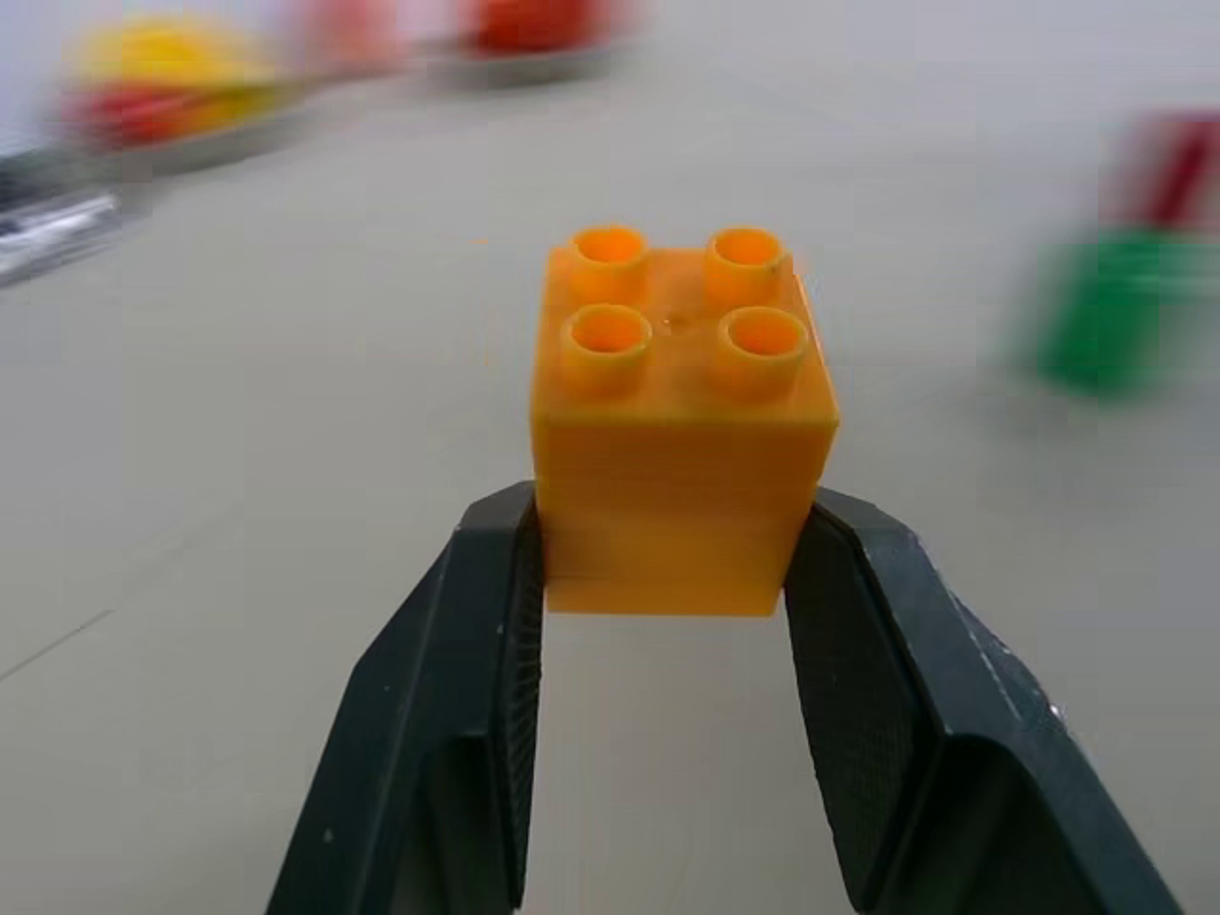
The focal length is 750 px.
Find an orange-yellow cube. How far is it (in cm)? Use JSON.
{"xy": [683, 414], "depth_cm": 7.9}
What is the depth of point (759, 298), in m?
0.090
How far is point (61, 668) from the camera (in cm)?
18.7
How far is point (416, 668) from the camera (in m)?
0.065
